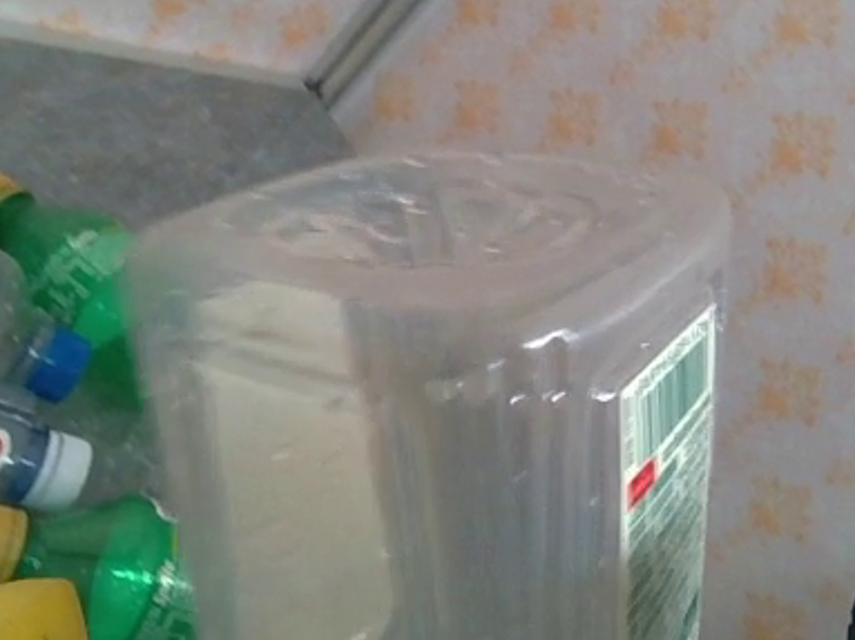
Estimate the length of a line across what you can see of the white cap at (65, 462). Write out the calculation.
True span: about 2.9 cm
Edge pixels: (47, 508), (75, 438)
Span in pixels = sqrt((75 - 47)^2 + (508 - 438)^2) = 75 px
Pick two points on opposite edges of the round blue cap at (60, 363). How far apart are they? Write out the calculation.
True span: about 3.1 cm
Edge pixels: (41, 398), (78, 334)
Span in pixels = sqrt((78 - 41)^2 + (398 - 334)^2) = 74 px
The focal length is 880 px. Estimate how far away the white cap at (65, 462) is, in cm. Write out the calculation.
Distance = focal length * true span / span in pixels = 880 * 2.9 / 75 = 34.0 cm
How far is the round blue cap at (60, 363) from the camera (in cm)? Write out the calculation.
Distance = focal length * true span / span in pixels = 880 * 3.1 / 74 = 36.9 cm
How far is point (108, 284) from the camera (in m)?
0.408
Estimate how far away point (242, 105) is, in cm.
70.7
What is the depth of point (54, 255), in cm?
40.8
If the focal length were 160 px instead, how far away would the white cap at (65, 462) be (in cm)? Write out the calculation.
Distance = focal length * true span / span in pixels = 160 * 2.9 / 75 = 6.2 cm
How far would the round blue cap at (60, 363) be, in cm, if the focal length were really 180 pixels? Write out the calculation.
Distance = focal length * true span / span in pixels = 180 * 3.1 / 74 = 7.5 cm
